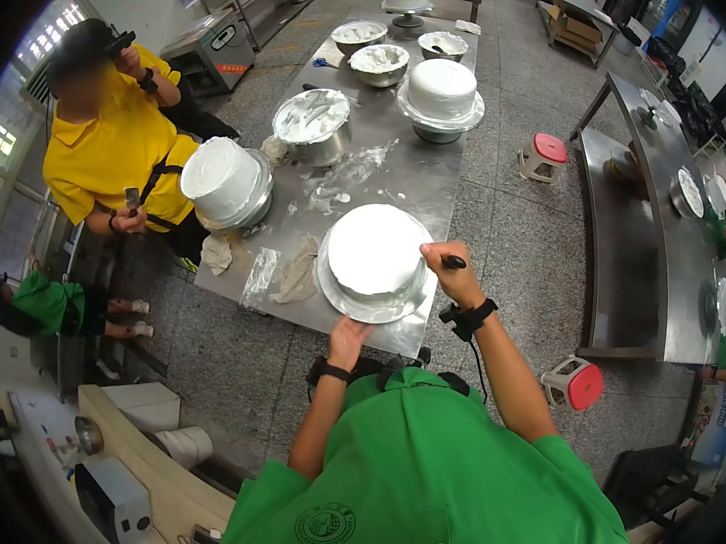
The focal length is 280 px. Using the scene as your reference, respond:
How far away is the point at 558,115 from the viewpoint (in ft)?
5.11

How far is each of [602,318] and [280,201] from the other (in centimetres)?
169.7

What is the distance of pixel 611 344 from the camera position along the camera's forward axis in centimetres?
112.4

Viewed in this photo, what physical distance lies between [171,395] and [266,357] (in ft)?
2.76

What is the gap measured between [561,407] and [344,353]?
55.58 inches

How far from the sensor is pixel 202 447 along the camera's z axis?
1226mm

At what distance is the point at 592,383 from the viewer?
39.20 inches

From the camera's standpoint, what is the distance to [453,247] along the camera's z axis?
1.303 feet

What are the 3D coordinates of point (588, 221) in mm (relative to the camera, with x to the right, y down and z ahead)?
(1435, -334, 1326)

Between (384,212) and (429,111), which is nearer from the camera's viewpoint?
(384,212)

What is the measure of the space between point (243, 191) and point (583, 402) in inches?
70.57

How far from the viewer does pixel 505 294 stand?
1.41 m

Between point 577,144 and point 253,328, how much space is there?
254.0 cm

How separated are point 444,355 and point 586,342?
0.85 metres

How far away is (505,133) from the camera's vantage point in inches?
62.71

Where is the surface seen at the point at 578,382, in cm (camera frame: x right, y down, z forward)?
(105.0, 54.0, 98.4)

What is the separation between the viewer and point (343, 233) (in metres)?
0.57

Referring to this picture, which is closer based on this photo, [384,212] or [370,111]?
[384,212]

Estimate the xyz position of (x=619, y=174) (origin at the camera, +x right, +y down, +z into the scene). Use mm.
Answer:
(1743, -688, 1199)

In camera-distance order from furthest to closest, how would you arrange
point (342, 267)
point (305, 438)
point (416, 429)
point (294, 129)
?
point (294, 129)
point (342, 267)
point (305, 438)
point (416, 429)

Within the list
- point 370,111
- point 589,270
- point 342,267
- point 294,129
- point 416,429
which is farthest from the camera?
point 589,270

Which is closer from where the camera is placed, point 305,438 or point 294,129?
point 305,438

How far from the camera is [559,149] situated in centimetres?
129.5
